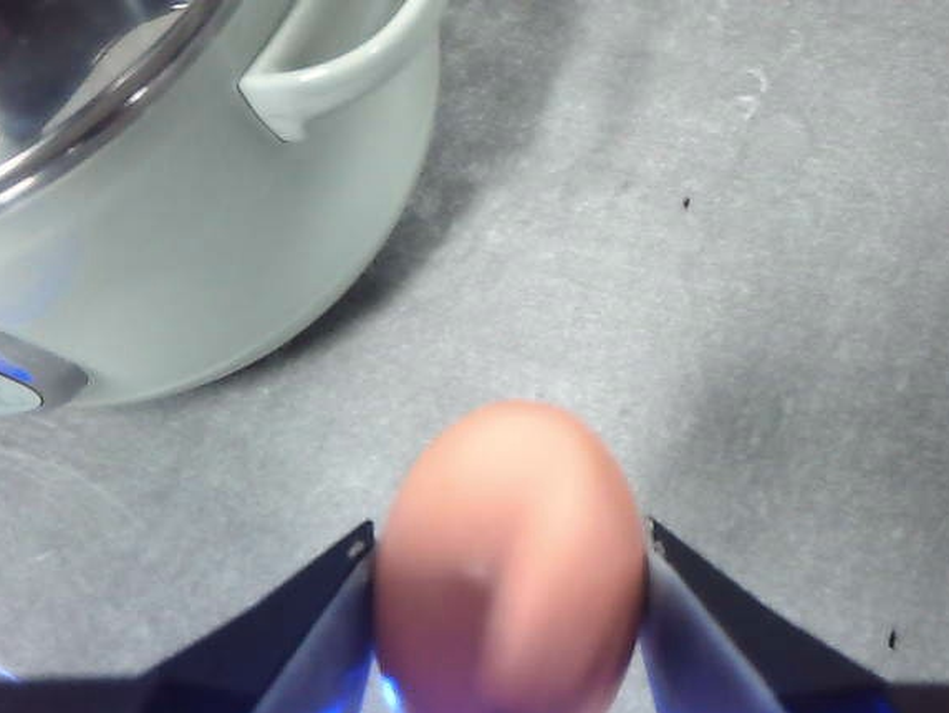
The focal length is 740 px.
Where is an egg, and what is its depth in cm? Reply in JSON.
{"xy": [512, 559], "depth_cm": 10.0}
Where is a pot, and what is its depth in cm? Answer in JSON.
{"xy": [191, 169], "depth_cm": 18.6}
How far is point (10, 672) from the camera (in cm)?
28.0
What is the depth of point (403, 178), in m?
0.262
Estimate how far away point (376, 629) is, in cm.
11.1
